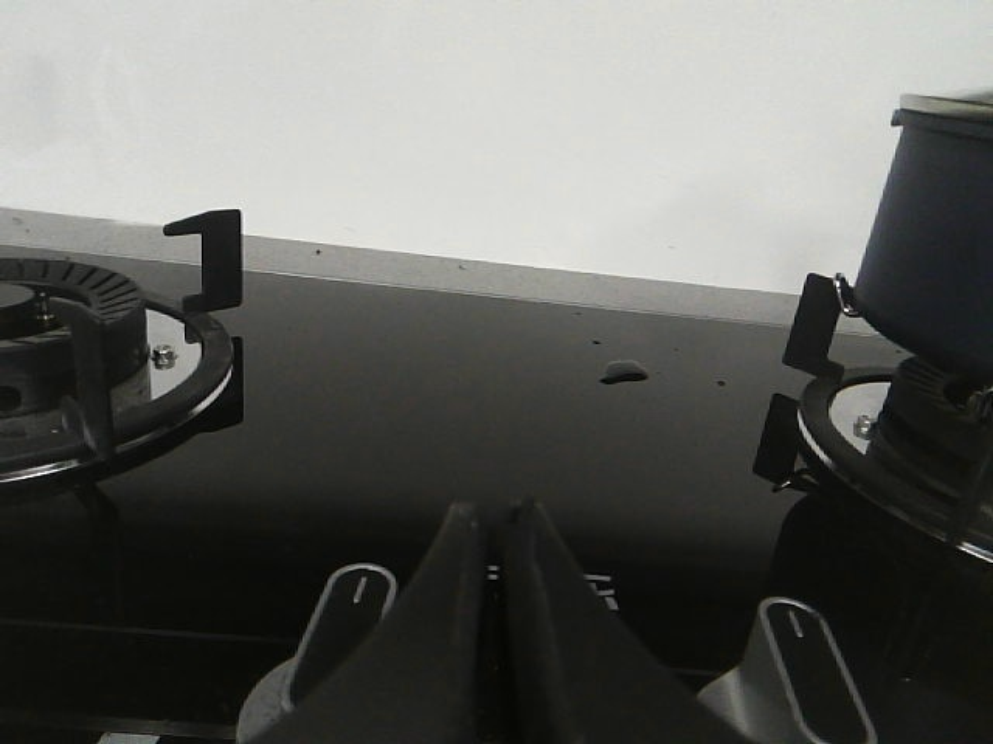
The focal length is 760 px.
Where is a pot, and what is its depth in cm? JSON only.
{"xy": [937, 231], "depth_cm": 27.8}
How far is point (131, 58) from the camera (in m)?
0.51
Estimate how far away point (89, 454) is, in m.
0.28
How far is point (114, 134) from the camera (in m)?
0.53
